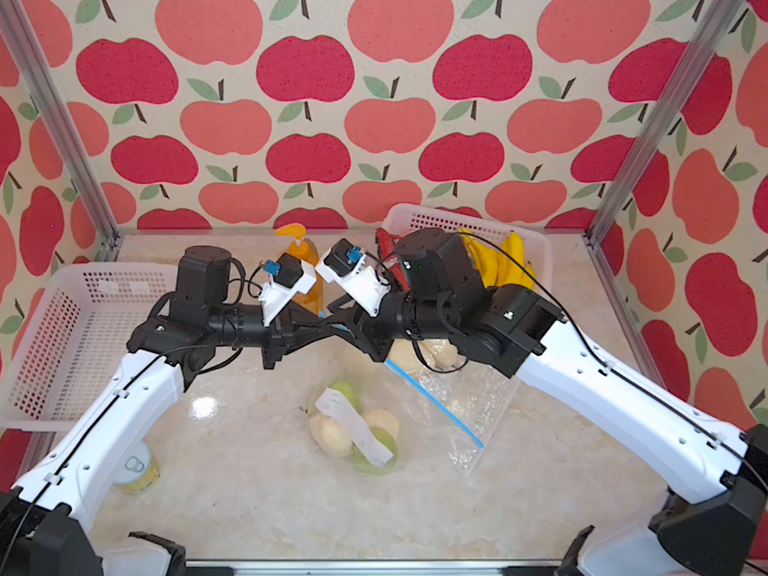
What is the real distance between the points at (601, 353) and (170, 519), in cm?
69.9
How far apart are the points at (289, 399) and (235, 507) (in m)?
0.210
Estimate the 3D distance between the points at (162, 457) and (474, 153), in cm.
87.6
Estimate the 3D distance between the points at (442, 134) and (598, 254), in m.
0.523
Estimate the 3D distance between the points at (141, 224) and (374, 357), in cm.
86.5
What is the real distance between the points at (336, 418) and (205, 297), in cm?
30.8
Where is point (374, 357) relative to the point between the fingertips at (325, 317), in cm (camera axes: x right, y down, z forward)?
5.8, 4.2, -8.1
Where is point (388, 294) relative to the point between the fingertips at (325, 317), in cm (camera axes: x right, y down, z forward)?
7.6, -3.3, -7.7
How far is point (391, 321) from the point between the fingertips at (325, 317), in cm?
12.5
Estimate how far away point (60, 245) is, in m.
1.049
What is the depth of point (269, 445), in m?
0.912
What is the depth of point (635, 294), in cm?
112.4
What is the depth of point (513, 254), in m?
1.035
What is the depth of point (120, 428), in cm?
47.9
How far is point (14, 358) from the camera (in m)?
0.899
